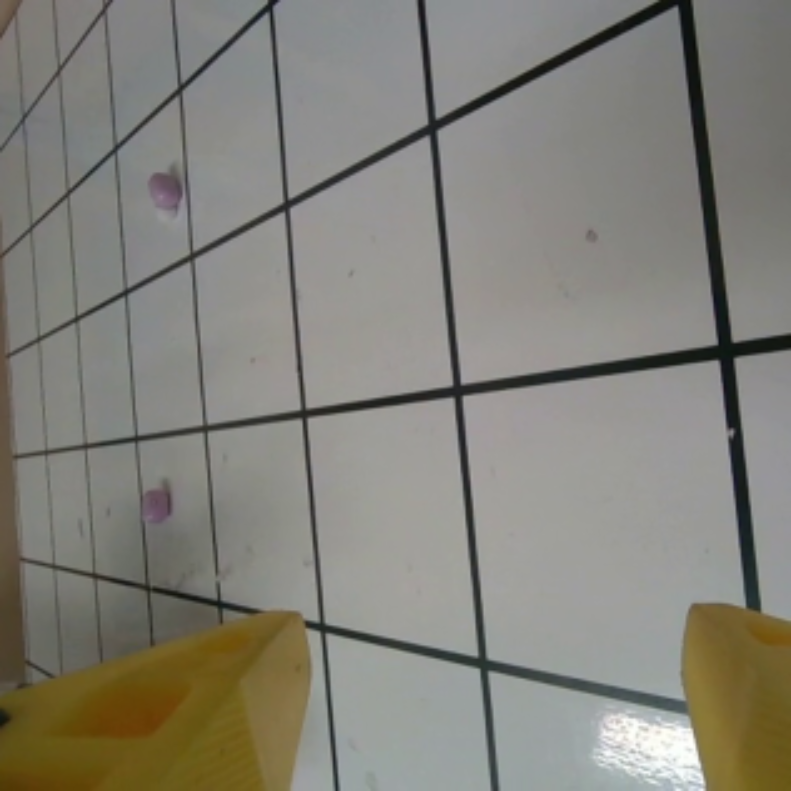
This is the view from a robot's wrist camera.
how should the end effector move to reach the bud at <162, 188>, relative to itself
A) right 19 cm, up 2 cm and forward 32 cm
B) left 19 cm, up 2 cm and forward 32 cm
B) left 19 cm, up 2 cm and forward 32 cm

